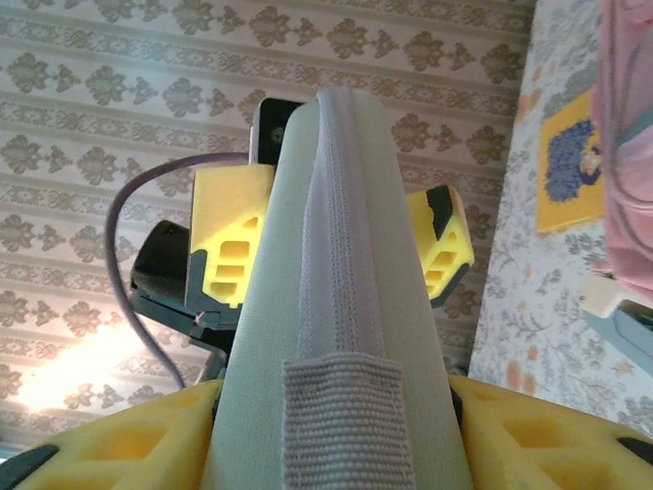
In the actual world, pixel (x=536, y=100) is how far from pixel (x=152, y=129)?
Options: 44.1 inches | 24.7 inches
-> 24.7 inches
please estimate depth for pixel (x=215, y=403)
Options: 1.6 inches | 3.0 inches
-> 3.0 inches
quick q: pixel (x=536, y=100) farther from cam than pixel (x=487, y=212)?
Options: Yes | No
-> No
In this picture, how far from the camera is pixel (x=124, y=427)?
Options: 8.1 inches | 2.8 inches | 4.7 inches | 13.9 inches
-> 2.8 inches
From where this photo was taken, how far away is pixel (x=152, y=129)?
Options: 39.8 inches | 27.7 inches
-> 27.7 inches
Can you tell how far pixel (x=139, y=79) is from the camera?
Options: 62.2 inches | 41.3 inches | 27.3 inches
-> 27.3 inches
